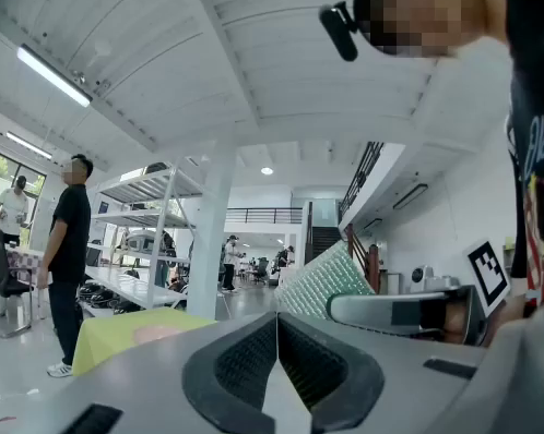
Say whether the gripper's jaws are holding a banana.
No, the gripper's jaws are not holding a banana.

Depth to point (350, 232), please.
5.25 m

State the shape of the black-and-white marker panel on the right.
The marker panel is square.

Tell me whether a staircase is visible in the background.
Yes, there is a staircase in the background.

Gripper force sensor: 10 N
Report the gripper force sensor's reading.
10 N

Please verify whether the lens is less than 0.32 m from the spot at (322, 284). Yes or no?
yes

How far into the scene is point (415, 229), counting from the camera?
3.15 m

